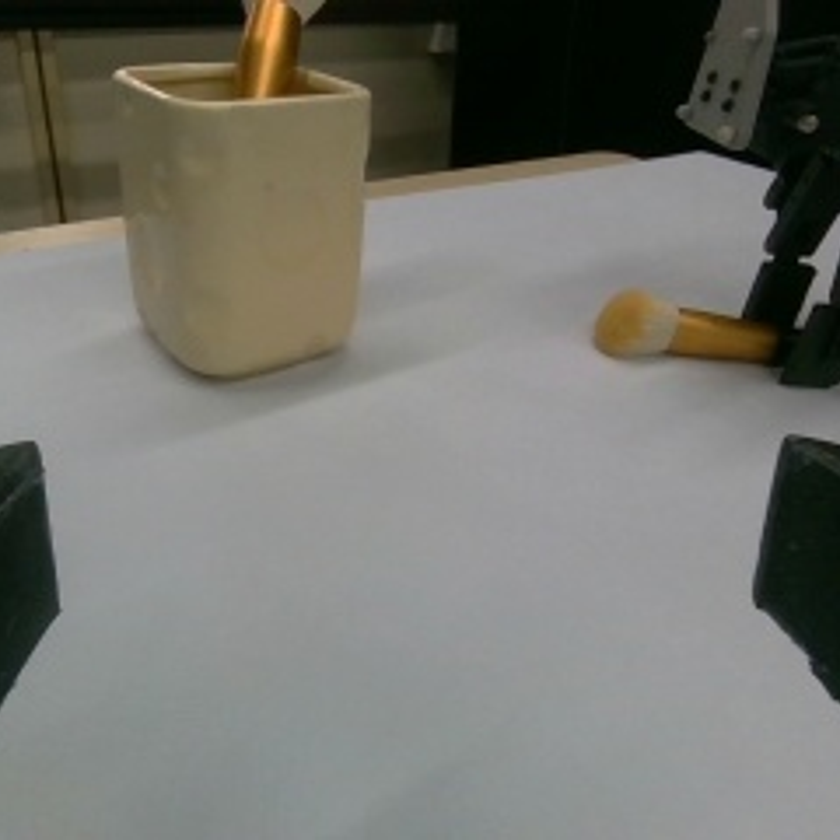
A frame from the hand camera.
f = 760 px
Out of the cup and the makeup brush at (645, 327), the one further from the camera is the makeup brush.
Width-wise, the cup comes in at 9.4 centimeters.
